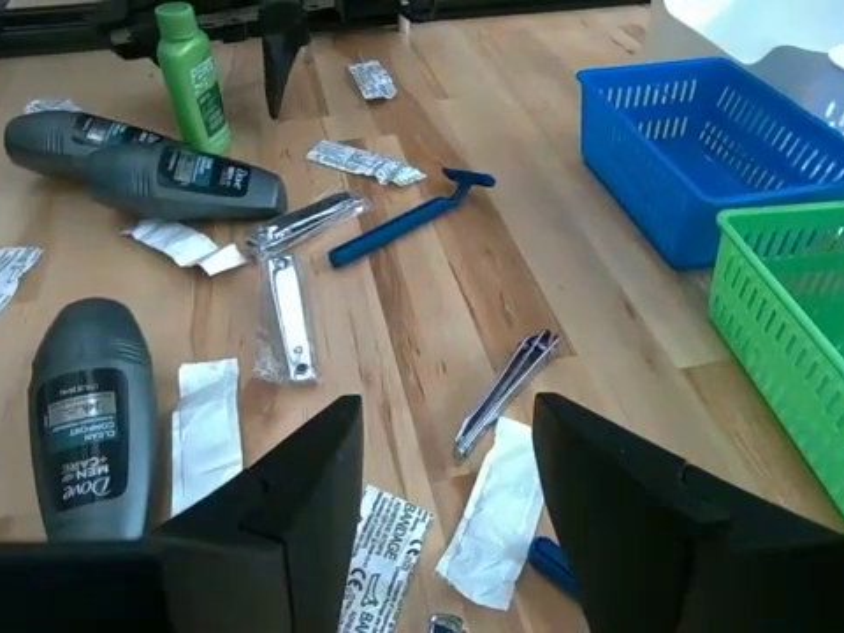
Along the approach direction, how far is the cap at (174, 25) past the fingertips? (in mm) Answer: 286 mm.
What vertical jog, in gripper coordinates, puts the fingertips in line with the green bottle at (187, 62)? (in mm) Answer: 80 mm up.
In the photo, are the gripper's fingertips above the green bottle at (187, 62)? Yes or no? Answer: No.
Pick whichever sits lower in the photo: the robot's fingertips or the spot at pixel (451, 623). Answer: The spot at pixel (451, 623).
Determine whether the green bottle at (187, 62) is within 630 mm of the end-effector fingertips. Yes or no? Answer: Yes.
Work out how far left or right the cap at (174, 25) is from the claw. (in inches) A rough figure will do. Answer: 6 in to the left.
